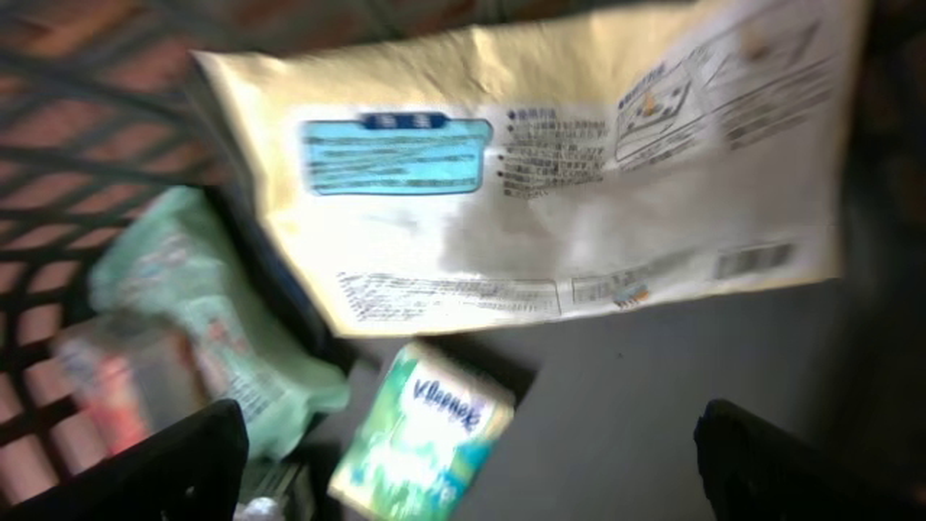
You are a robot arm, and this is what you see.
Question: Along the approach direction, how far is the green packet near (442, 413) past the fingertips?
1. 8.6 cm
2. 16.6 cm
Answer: 1.

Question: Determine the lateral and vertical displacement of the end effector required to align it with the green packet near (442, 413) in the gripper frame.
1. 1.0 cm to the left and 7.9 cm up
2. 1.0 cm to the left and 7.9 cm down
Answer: 2.

